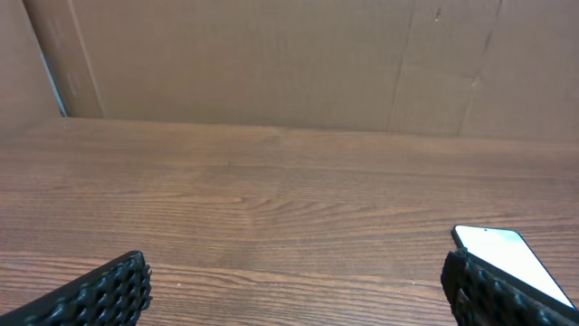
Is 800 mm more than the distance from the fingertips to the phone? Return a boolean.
True
